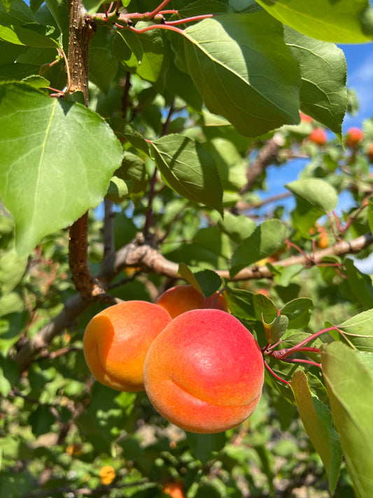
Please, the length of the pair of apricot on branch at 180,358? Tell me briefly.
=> It's 0.078 meters long.
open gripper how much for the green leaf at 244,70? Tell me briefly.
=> Looks like 0.053 meters.
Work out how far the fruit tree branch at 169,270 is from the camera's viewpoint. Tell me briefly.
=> The camera is 0.378 meters from the fruit tree branch at 169,270.
